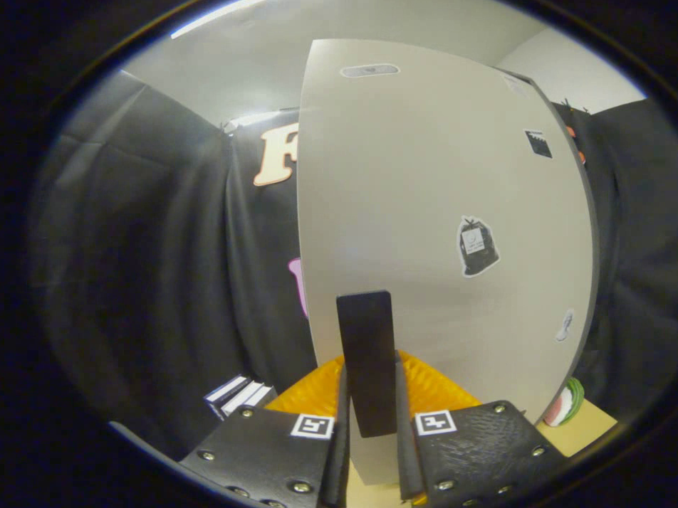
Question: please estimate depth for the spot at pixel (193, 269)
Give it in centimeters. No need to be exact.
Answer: 70 cm

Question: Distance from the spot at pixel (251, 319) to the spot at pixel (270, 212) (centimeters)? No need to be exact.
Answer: 44 cm

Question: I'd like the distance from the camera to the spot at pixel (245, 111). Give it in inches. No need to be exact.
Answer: 39 in

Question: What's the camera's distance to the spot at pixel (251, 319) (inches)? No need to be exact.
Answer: 31 in

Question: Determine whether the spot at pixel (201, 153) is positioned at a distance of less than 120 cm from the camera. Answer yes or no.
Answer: yes

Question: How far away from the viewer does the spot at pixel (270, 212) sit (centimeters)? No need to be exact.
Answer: 78 cm

